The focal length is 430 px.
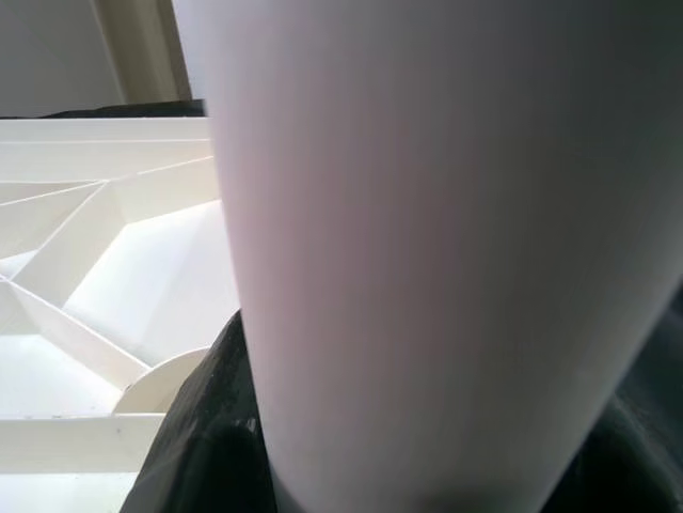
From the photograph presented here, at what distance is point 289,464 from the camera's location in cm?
6.1

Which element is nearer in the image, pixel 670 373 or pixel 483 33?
pixel 483 33

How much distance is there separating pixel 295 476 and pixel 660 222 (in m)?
0.056

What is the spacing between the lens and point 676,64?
0.126ft

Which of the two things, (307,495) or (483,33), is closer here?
(483,33)

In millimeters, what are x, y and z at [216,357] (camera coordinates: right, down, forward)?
(-19, 16, 66)

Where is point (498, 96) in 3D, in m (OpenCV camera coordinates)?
(0.015, -0.014, 0.040)

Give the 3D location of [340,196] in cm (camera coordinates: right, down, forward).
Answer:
(0.0, -0.6, 4.7)

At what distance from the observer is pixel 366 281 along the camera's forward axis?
0.051 metres

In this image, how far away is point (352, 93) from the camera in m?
0.043

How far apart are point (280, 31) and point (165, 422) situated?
54mm

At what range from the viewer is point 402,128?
43mm

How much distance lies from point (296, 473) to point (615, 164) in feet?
0.181

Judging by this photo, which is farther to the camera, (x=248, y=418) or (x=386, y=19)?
(x=248, y=418)

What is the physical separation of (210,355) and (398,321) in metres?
0.033

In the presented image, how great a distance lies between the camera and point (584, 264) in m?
0.047

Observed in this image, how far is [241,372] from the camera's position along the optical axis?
6.3 centimetres

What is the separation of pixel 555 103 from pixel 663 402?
0.160 ft

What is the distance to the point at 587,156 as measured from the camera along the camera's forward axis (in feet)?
0.137

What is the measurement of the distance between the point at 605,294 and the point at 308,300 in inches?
1.40

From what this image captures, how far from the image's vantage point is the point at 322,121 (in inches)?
1.77
